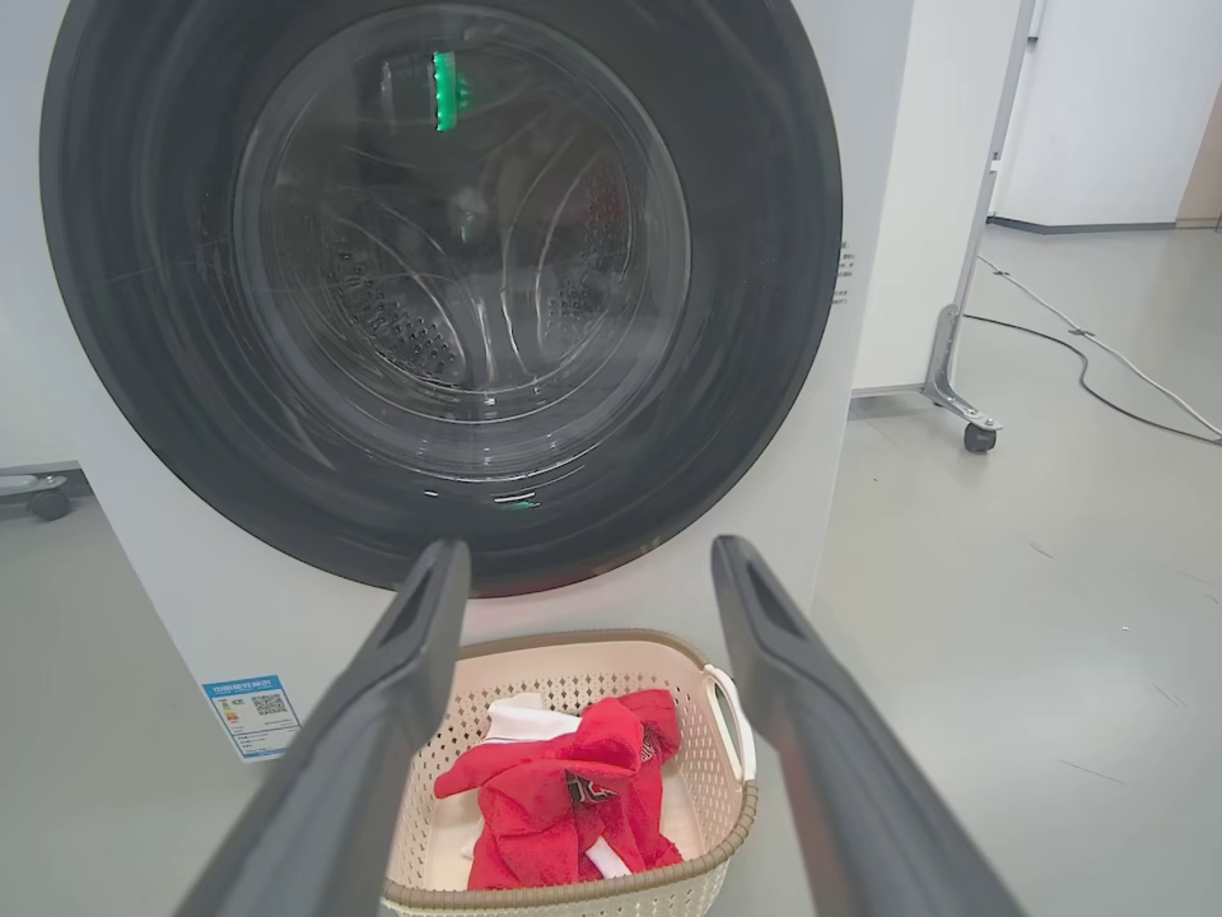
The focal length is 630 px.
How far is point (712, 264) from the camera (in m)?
0.41
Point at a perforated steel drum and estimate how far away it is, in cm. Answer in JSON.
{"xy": [428, 331], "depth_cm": 46.6}
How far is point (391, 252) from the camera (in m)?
0.43
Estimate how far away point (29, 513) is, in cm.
102.3
